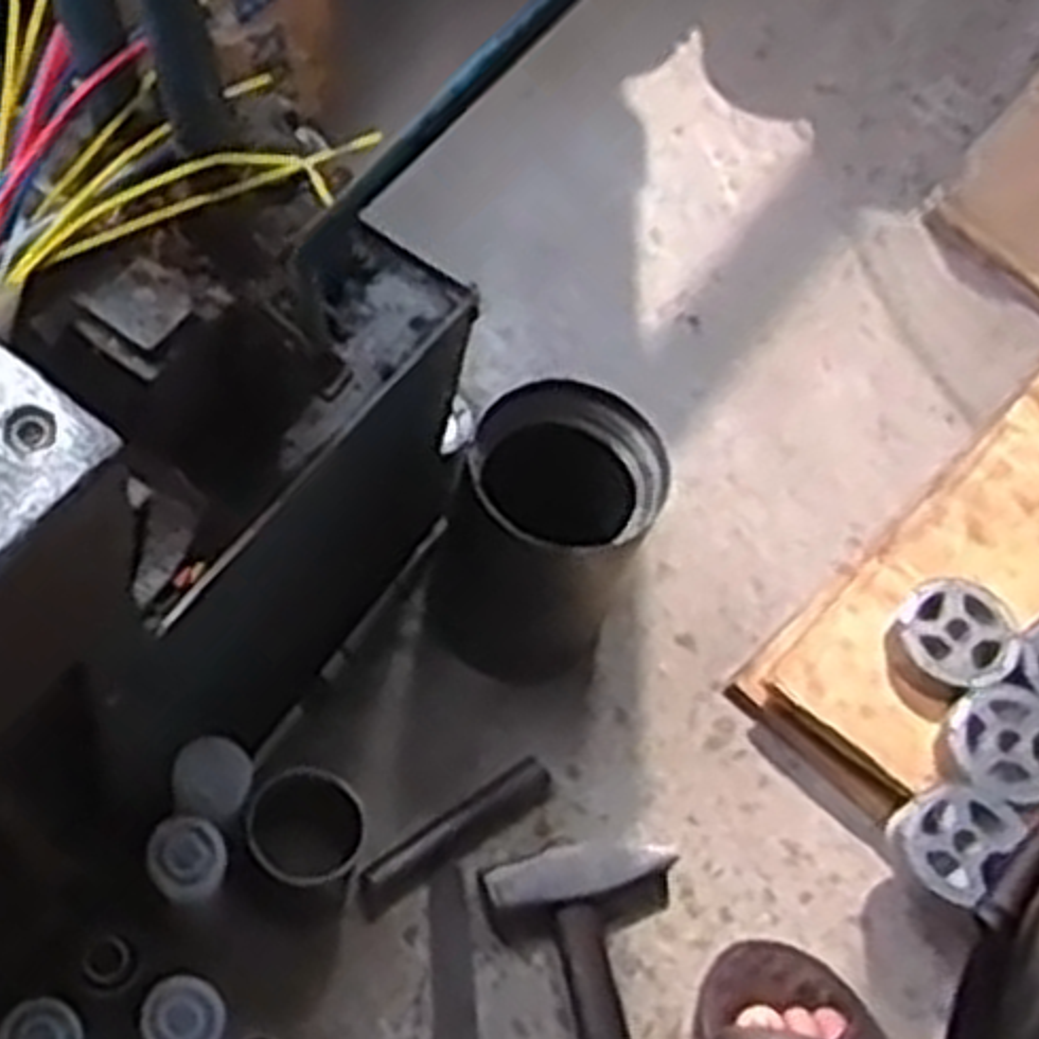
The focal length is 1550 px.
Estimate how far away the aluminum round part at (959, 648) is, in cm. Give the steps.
Edge pixels: (885, 637), (1019, 637)
Actual size ≈ 8.7 cm
Apparent size = 1019 - 885 = 134 px
Depth = focal length · actual size / apparent size = 1550 · 8.7 / 134 = 100.6 cm
